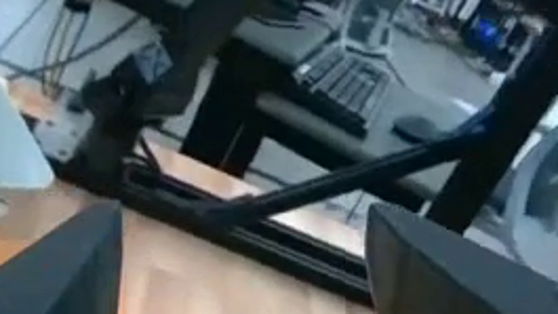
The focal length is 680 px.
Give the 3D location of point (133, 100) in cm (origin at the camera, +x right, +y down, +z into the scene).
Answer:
(-14.6, -5.7, 66.7)

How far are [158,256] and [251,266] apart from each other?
114 mm

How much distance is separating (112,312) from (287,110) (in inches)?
37.23

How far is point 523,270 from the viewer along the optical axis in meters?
0.086

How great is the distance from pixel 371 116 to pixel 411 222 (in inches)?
42.88

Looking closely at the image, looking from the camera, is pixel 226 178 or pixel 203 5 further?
pixel 226 178

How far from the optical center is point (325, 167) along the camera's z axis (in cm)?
105.3

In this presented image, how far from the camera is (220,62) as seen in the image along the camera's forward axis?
103.0cm

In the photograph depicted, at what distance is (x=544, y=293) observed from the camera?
0.080m

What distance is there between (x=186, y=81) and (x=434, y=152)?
0.853 ft

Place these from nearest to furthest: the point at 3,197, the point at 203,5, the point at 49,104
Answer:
the point at 3,197
the point at 203,5
the point at 49,104

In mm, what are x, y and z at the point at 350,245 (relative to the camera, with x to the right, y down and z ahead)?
(80, 102, 829)

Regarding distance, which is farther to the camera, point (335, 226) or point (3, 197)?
point (335, 226)

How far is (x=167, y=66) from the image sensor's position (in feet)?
2.151

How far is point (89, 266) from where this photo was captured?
0.082 meters

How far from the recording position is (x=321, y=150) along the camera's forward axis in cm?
103.8

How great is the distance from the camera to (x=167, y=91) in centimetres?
66.8

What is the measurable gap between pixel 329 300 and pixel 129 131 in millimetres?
282

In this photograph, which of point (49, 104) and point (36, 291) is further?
point (49, 104)

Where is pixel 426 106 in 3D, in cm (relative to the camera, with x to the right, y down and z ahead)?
(28.0, -10.1, 137.8)

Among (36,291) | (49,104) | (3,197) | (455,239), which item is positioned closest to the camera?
(36,291)

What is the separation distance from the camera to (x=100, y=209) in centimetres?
10.1

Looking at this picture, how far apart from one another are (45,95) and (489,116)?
521mm
